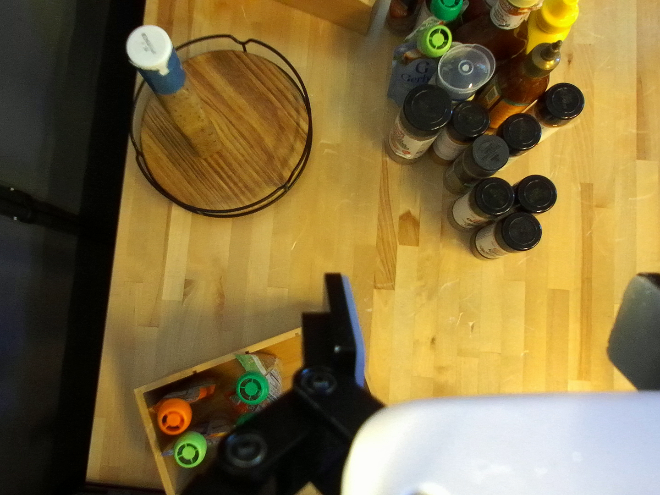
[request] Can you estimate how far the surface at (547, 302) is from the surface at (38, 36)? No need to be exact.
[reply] 0.82 m.
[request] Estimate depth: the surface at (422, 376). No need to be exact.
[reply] 0.64 m.
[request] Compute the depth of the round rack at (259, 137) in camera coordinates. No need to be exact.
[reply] 0.64 m.
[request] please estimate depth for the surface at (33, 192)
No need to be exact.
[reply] 0.71 m.
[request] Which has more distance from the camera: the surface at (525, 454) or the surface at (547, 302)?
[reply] The surface at (547, 302).
